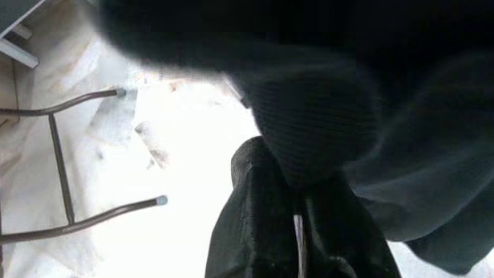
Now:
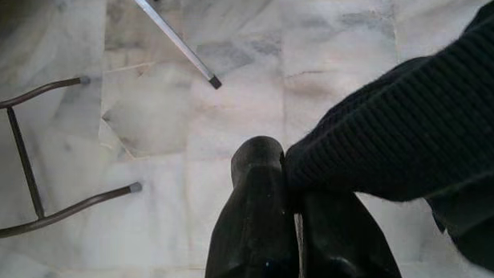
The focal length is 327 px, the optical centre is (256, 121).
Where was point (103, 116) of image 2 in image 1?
[135, 128]
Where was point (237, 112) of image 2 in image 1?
hidden
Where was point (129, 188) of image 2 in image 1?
[156, 200]
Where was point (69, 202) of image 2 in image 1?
[97, 210]
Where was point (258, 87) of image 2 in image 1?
hidden
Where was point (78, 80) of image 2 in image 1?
[115, 92]
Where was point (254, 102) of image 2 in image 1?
hidden
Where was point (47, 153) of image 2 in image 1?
[81, 160]
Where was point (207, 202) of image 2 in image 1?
hidden
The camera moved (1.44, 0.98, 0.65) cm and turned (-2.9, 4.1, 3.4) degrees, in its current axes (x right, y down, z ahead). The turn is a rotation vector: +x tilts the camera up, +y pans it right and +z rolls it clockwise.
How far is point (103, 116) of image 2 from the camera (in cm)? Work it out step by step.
Match in image 1: (135, 128)
Lens distortion: small
Without the rotation = (135, 128) rotated by (2.9, -4.1, -3.4) degrees = (108, 119)
Shift in x = 108 − 103 = 5 px, too small to triangulate
Depth by eye ≈ 100.9 cm
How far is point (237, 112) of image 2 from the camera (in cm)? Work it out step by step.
Match in image 1: hidden, so can't triangulate
Depth by eye ≈ 86.1 cm
